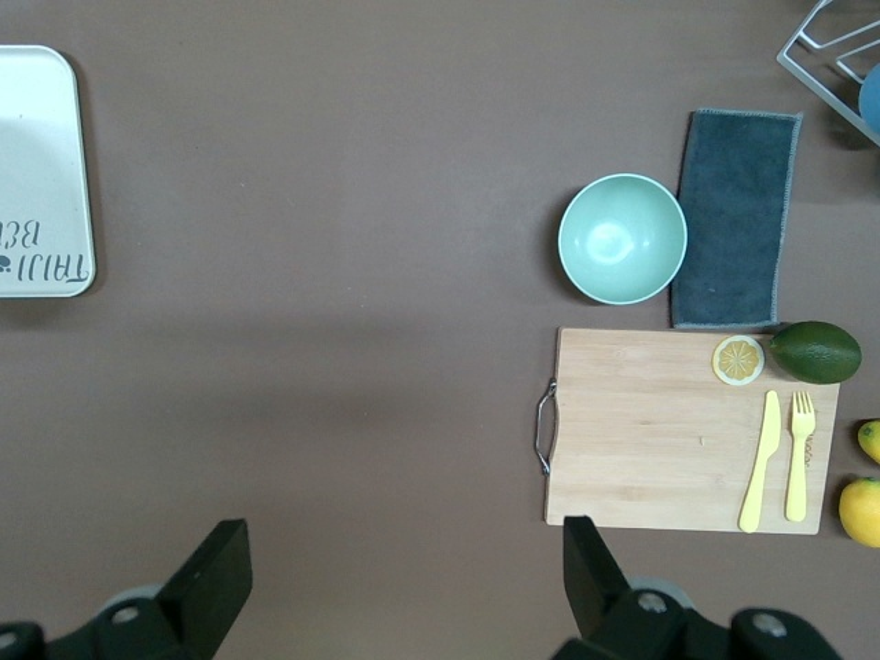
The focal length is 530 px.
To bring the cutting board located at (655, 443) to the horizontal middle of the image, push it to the left.
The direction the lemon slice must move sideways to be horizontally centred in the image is left.
